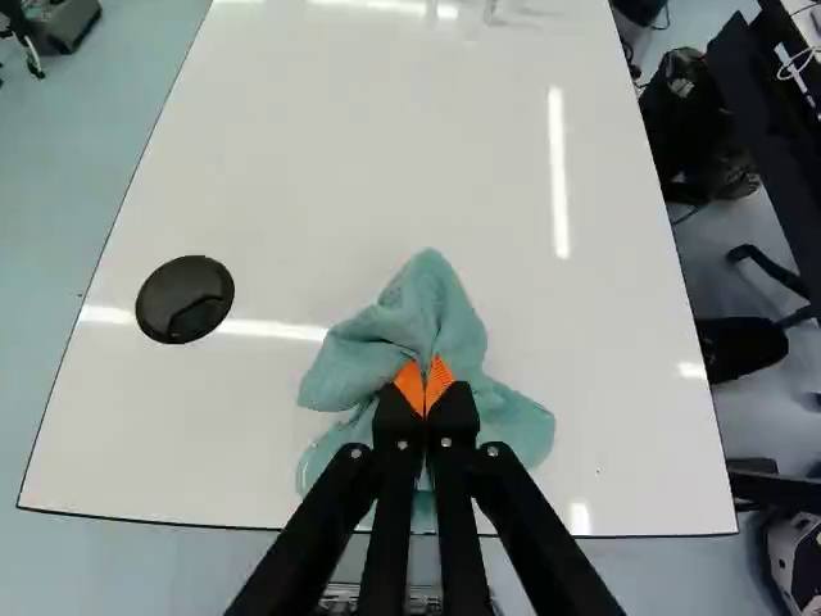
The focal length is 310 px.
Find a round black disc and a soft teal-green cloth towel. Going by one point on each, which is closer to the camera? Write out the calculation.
Round black disc: pixel (186, 298), depth ≈ 28.8 cm
Soft teal-green cloth towel: pixel (423, 317), depth ≈ 20.3 cm
Compare the depths: 20.3 < 28.8
Answer: soft teal-green cloth towel
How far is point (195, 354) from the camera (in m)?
0.274
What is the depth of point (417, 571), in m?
0.875
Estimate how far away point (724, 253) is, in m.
1.258
